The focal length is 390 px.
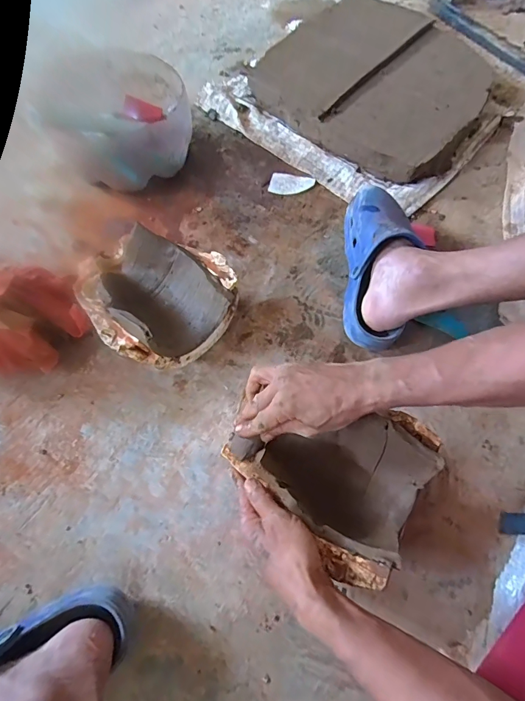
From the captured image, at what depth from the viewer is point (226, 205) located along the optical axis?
705 mm

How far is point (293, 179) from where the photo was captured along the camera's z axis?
72.7cm

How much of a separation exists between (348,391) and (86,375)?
0.386 meters

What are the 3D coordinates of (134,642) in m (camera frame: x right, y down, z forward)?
(-0.141, 0.321, 0.425)

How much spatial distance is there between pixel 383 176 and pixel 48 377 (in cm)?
66.9

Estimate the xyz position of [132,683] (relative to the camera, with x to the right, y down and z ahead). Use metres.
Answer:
(-0.138, 0.353, 0.411)

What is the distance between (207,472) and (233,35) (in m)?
1.037

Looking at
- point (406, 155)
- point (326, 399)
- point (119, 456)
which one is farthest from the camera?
point (406, 155)

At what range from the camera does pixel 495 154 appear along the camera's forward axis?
29.75 inches

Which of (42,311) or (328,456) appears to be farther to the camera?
(42,311)

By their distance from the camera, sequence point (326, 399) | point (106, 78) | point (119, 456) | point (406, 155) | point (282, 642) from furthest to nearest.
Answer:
point (106, 78), point (406, 155), point (119, 456), point (282, 642), point (326, 399)

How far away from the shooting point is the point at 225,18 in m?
0.982

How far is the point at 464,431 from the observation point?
52.8 cm

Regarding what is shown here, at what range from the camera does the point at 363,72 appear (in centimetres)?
75.7

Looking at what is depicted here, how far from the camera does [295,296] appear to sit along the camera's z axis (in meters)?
0.621

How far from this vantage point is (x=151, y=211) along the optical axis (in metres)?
0.700

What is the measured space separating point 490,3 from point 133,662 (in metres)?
1.552

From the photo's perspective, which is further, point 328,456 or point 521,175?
point 521,175

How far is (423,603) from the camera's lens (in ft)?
1.441

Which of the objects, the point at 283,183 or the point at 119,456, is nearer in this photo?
the point at 119,456

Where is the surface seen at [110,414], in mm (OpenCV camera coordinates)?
(-213, 90, 541)

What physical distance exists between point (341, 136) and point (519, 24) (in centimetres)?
67.4

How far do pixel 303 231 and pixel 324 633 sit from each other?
57.2 centimetres
